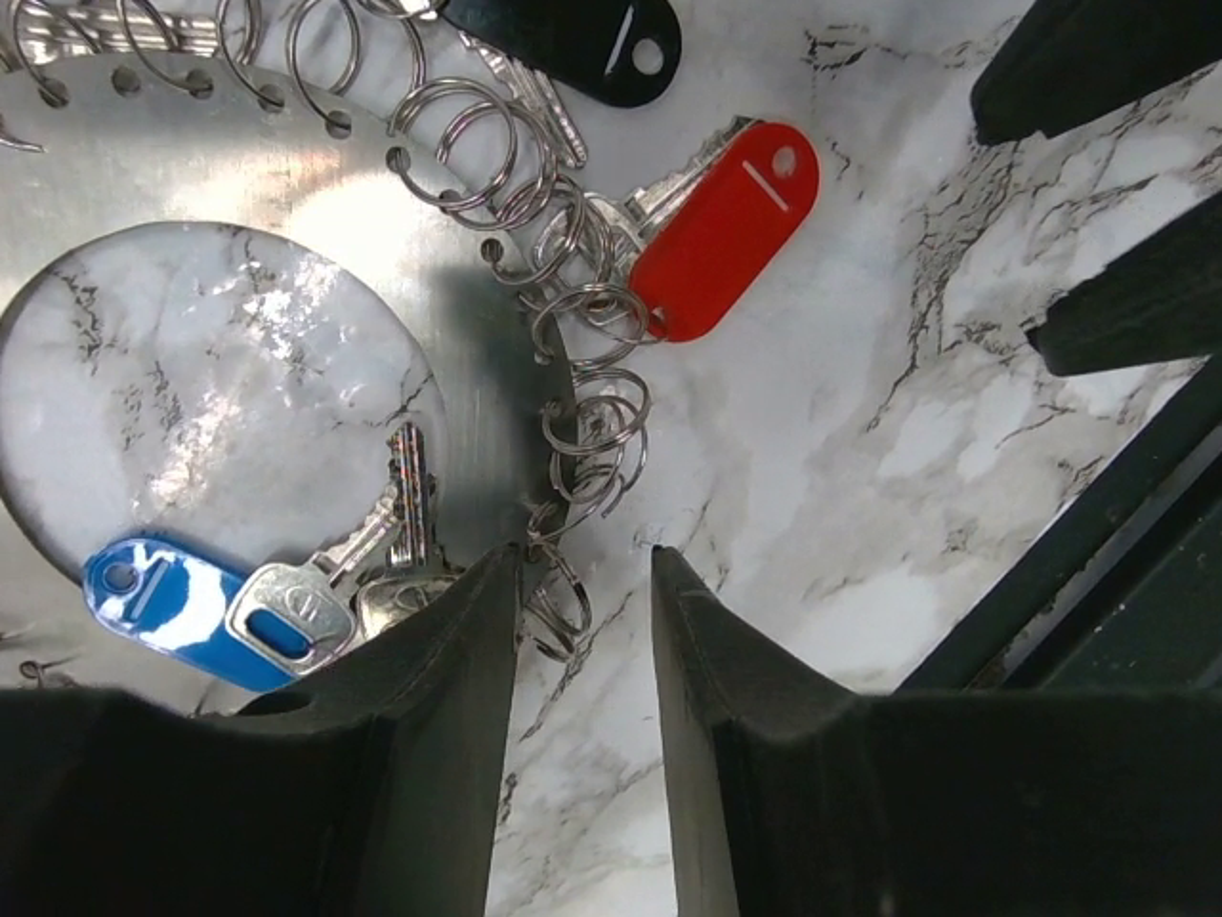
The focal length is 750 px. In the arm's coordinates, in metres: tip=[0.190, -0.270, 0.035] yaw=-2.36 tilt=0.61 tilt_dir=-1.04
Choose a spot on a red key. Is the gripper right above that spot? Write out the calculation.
Red key: at (736, 230)
Where the gripper would land: (572, 526)
Offset right in the image ~ 0.034 m
Offset up in the image ~ 0.062 m
Image right, in the arm's axes = (cos(yaw), sin(yaw)) = (cos(-2.36), sin(-2.36)) = (-0.710, -0.704)
Image up, in the arm's axes = (-sin(yaw), cos(yaw)) = (0.704, -0.710)
Move = offset right * image right + offset up * image up = 0.034 * (-0.710, -0.704) + 0.062 * (0.704, -0.710) = (0.020, -0.068) m
New position = tip + move = (0.190, -0.270) + (0.020, -0.068) = (0.210, -0.338) m
Distance to move = sqrt(0.020**2 + (-0.068)**2) = 0.071 m
Lined up (within 0.02 m)? 0.071 >= 0.02, so no
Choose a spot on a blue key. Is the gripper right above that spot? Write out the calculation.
Blue key: at (182, 614)
Where the gripper would land: (572, 526)
Offset right in the image ~ -0.083 m
Offset up in the image ~ -0.012 m
Image right, in the arm's axes = (cos(yaw), sin(yaw)) = (cos(-2.36), sin(-2.36)) = (-0.710, -0.704)
Image up, in the arm's axes = (-sin(yaw), cos(yaw)) = (0.704, -0.710)
Move = offset right * image right + offset up * image up = -0.083 * (-0.710, -0.704) + (-0.012) * (0.704, -0.710) = (0.050, 0.067) m
New position = tip + move = (0.190, -0.270) + (0.050, 0.067) = (0.240, -0.203) m
Distance to move = sqrt(0.050**2 + 0.067**2) = 0.084 m
Lined up (within 0.02 m)? 0.084 >= 0.02, so no
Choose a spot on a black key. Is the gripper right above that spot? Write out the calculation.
Black key: at (573, 39)
Where the gripper would land: (572, 526)
Offset right in the image ~ 0.001 m
Offset up in the image ~ 0.096 m
Image right, in the arm's axes = (cos(yaw), sin(yaw)) = (cos(-2.36), sin(-2.36)) = (-0.710, -0.704)
Image up, in the arm's axes = (-sin(yaw), cos(yaw)) = (0.704, -0.710)
Move = offset right * image right + offset up * image up = 0.001 * (-0.710, -0.704) + 0.096 * (0.704, -0.710) = (0.067, -0.069) m
New position = tip + move = (0.190, -0.270) + (0.067, -0.069) = (0.257, -0.339) m
Distance to move = sqrt(0.067**2 + (-0.069)**2) = 0.096 m
Lined up (within 0.02 m)? 0.096 >= 0.02, so no
